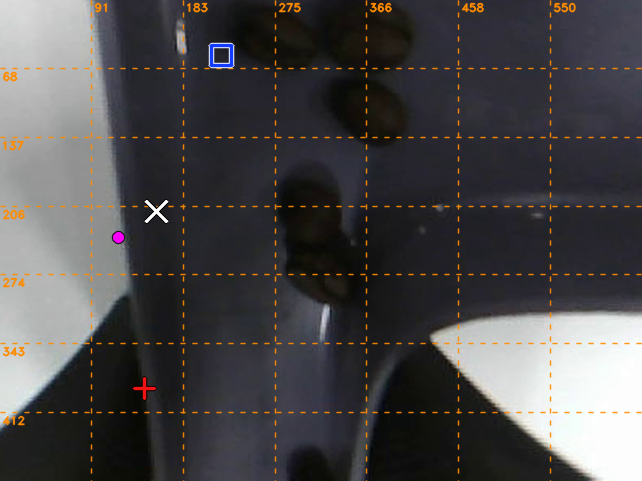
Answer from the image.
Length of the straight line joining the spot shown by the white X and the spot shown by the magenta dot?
0.8cm
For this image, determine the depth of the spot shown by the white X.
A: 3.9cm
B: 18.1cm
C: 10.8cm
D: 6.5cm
C
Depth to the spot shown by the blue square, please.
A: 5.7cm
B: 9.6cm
B
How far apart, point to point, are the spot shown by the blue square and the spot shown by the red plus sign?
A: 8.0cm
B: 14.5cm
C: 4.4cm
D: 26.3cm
C
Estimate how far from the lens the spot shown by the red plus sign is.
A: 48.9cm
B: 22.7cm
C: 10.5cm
C
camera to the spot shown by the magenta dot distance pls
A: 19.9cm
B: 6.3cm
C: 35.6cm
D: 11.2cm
D
